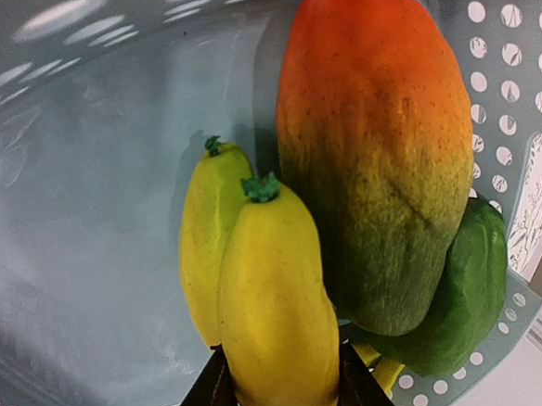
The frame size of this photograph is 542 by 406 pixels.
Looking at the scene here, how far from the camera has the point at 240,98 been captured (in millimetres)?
94

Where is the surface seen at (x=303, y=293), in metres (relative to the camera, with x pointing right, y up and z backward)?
(0.007, -0.019, -0.064)

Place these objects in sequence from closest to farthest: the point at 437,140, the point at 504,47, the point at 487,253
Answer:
the point at 437,140, the point at 504,47, the point at 487,253

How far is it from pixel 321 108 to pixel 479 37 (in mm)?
79

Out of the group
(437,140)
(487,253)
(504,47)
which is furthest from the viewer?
(487,253)

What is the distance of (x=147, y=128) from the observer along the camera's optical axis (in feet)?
0.289

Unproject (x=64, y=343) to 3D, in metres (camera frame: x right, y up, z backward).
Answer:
(-0.095, -0.065, -0.115)

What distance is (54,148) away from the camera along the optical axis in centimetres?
7.9

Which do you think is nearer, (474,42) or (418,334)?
(474,42)

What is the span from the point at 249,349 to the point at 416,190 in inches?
2.00

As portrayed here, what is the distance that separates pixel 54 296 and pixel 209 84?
0.100 metres

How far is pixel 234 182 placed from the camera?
81 millimetres

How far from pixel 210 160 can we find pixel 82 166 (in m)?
0.042

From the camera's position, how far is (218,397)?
0.067 meters

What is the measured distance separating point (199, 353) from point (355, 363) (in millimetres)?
99

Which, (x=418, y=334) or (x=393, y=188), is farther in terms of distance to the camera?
(x=418, y=334)

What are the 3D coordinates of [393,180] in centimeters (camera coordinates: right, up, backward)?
(2.5, 0.5, -6.3)

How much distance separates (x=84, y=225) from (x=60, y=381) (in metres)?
0.106

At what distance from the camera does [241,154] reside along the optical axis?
3.36 inches

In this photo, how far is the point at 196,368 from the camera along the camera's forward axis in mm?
153

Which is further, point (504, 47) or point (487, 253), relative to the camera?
point (487, 253)

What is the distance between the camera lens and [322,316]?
0.067 m

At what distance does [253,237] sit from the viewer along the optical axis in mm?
64
